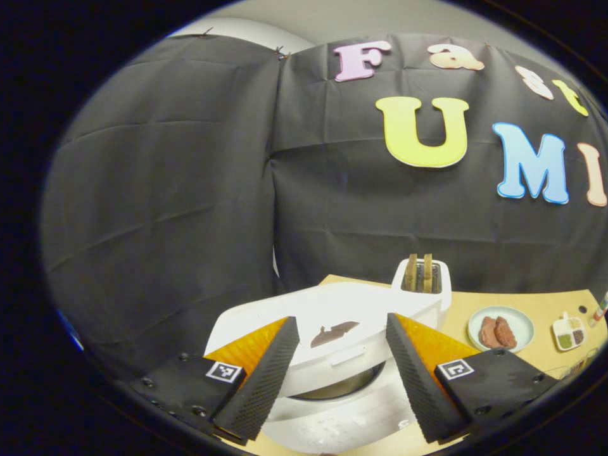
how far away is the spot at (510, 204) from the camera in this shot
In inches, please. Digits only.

15.8

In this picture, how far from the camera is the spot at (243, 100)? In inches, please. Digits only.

29.1

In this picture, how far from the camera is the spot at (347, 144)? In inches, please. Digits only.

27.4

